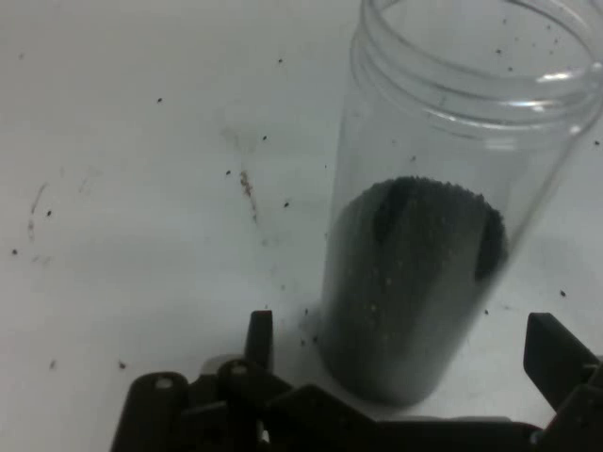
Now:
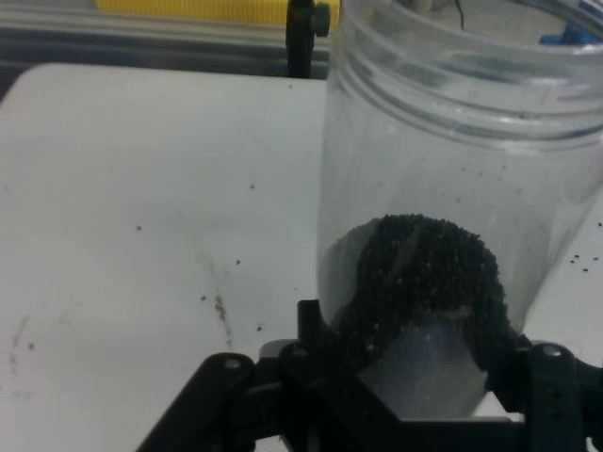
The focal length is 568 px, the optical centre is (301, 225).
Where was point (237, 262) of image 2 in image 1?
[264, 138]
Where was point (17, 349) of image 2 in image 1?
[34, 216]
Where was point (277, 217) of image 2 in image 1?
[307, 94]
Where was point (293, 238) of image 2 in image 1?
[324, 116]
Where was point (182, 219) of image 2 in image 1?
[205, 93]
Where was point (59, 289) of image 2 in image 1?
[77, 159]
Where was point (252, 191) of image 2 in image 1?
[280, 66]
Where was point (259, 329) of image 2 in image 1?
[286, 205]
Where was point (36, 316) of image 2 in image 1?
[53, 185]
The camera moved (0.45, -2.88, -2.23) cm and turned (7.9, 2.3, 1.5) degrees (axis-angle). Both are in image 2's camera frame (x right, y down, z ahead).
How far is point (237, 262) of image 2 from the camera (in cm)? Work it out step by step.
Match in image 1: (264, 138)
Lens distortion: small
With the camera's turn undone = (264, 138) rotated by (-7.9, -2.3, -1.5) degrees = (240, 218)
Shift in y = 218 - 262 = -44 px
Pixels from centre = 218 - 225 = -7 px
Depth = (focal length × move down - pixels from centre × move ahead) / shift = (568 × (-2.88) - (-7) × (-2.23)) / (-44) = (-1635.84 - 15.61) / (-44) = -1651.45 / (-44) = 37.5 cm
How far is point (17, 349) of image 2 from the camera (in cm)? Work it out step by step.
Match in image 1: (34, 216)
Lens distortion: small
With the camera's turn undone = (34, 216) rotated by (-7.9, -2.3, -1.5) degrees = (4, 303)
Shift in y = 303 - 349 = -46 px
Pixels from centre = 303 - 225 = 78 px
Depth = (focal length × move down - pixels from centre × move ahead) / shift = (568 × (-2.88) - 78 × (-2.23)) / (-46) = (-1635.84 - (-173.94)) / (-46) = -1461.9 / (-46) = 31.8 cm
